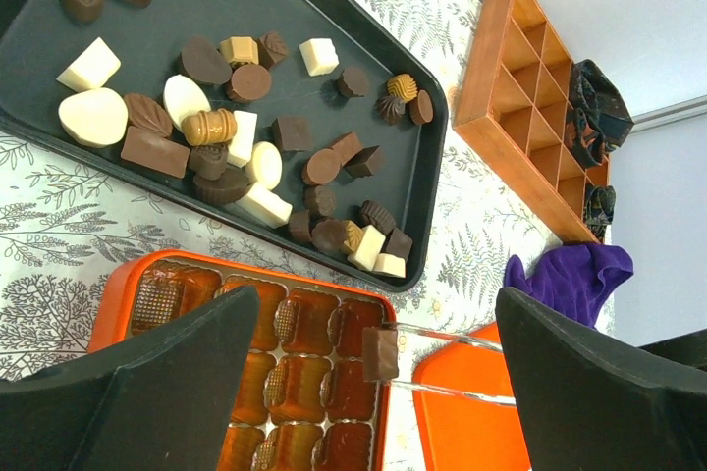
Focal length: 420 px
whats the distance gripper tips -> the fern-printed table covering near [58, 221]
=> About 198 mm straight-line.
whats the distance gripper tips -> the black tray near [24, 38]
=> About 248 mm straight-line.
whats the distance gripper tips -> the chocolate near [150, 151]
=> About 186 mm straight-line.
